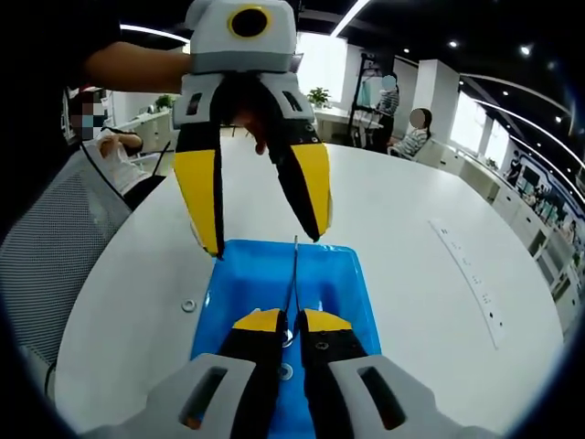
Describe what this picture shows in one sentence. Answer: Two grippers with yellow-and-black fingers are at work over a white table with a blue tray and small metal rings, in an office with people in the background.
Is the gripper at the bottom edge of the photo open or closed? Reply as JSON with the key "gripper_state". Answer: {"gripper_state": "closed"}
is the loose washer at (187, 305) behind the spot at pixel (321, 358) depth-wise
(yes/no) Answer: yes
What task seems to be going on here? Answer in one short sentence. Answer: Grippers seem to be handling small metal parts in or around a blue tray.
